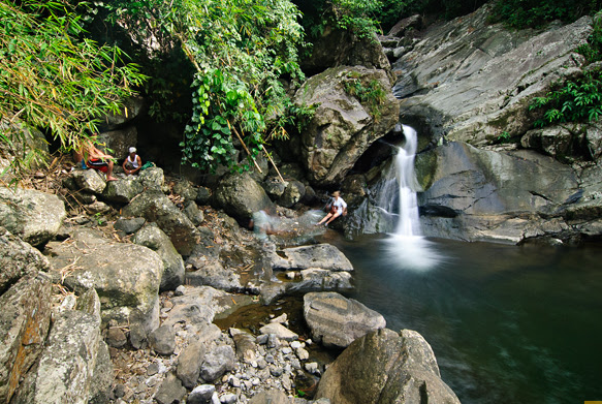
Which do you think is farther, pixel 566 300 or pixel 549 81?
pixel 549 81

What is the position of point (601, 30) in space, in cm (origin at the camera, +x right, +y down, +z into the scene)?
(1003, -570, 958)

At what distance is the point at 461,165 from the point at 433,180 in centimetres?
93

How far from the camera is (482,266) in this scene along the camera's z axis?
22.1 feet

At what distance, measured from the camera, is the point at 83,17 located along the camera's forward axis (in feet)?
19.4

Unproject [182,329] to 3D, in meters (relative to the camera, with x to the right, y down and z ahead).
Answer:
(-1.55, 1.68, 3.94)

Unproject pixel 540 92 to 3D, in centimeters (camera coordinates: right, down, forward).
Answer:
(774, -351, 929)

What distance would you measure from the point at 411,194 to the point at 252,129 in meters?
5.49

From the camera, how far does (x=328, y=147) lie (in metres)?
9.14

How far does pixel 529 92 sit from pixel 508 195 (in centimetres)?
379

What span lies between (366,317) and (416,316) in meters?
1.29

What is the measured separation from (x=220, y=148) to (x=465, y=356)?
239 inches

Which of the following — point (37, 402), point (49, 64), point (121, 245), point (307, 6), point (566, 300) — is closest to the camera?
point (37, 402)

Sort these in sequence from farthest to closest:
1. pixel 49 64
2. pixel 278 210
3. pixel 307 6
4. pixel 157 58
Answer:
pixel 307 6 → pixel 278 210 → pixel 157 58 → pixel 49 64

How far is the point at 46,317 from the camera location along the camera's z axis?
261cm

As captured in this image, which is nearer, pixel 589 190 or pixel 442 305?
pixel 442 305

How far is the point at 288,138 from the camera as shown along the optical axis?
9.27 m

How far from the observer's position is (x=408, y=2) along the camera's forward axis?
22524 millimetres

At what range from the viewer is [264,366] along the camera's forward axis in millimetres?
3525

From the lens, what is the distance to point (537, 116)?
930 cm

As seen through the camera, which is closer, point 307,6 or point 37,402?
point 37,402

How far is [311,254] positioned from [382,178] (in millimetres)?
4865

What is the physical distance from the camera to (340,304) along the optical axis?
14.8 feet
